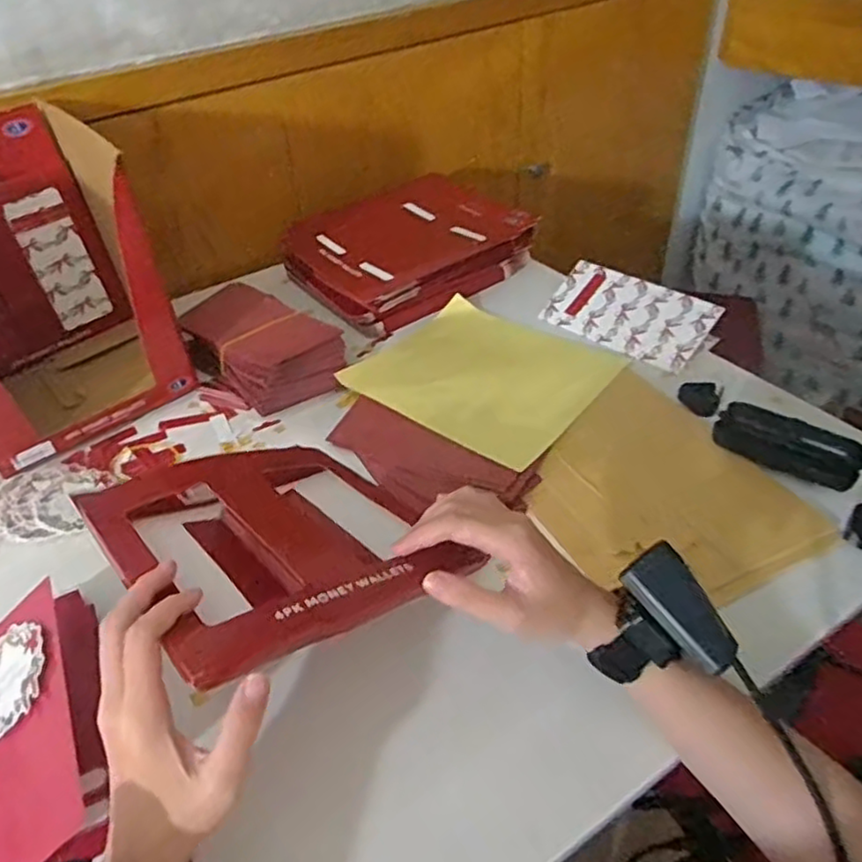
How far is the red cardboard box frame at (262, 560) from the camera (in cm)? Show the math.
Edge pixels: (182, 679), (479, 552)
Real size ≈ 21.4 cm
Apparent size = √((479 - 182)² + (679 - 552)²) = 323 px
Focal length ≈ 670 px
Distance = focal length × real size / apparent size = 670 × 21.4 / 323 = 44.4 cm
